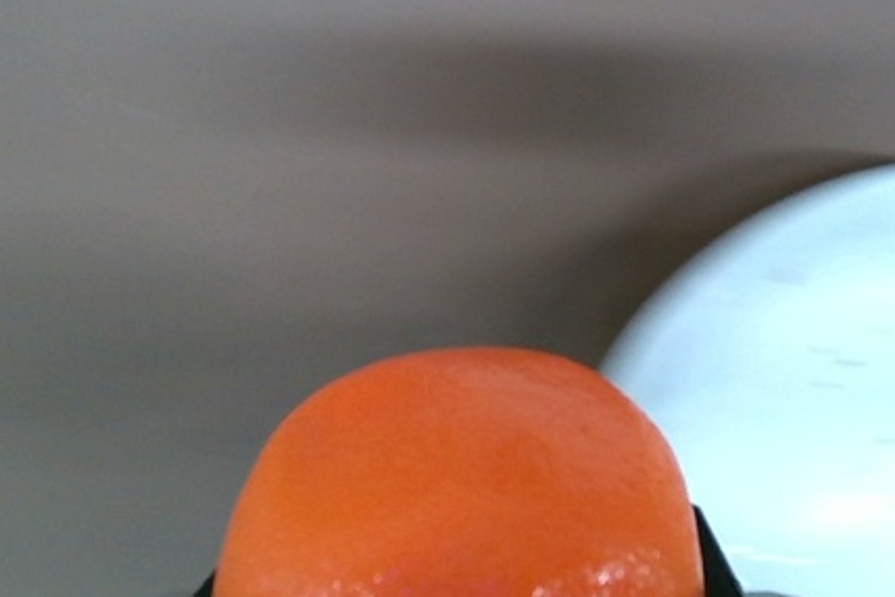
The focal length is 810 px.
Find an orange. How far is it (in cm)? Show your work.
Position in the image: (460, 533)
Edges: (228, 535), (695, 535)
Size in pixels = 695 - 228 = 467 px
Physical size: about 6.9 cm
Depth = focal length * physical size / size in pixels = 810 * 6.9 / 467 = 12.0 cm
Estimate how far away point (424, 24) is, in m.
0.240
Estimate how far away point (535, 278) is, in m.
0.276
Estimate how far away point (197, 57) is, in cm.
23.7
